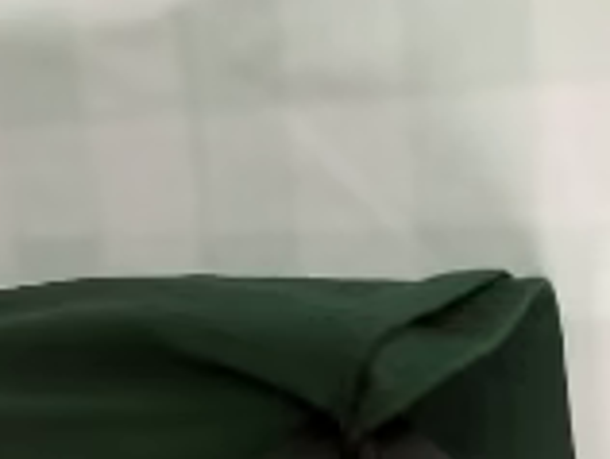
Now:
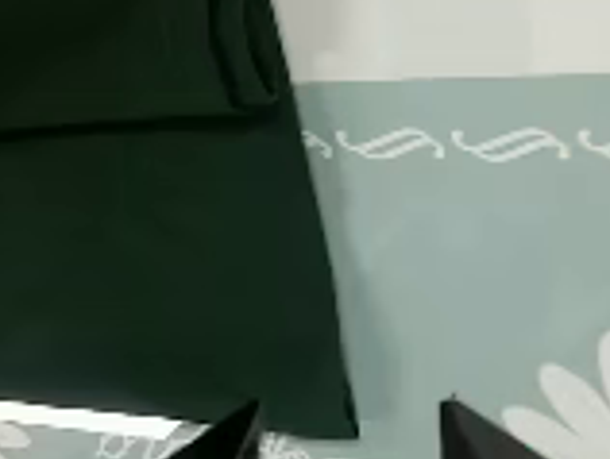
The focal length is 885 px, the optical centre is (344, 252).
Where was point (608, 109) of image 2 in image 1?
out of view
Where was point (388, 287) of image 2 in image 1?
out of view
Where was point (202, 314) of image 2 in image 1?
out of view
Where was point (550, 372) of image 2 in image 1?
out of view
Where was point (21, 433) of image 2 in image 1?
out of view
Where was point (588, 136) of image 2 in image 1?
out of view
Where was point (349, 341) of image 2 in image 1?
out of view
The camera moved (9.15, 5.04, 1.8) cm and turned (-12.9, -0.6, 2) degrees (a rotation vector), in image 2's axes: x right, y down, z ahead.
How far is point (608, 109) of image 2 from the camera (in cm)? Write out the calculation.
Match in image 1: out of view, so can't triangulate
Estimated depth ~ 25.3 cm
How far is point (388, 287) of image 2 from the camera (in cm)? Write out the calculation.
Match in image 1: out of view, so can't triangulate
Estimated depth ~ 30.2 cm
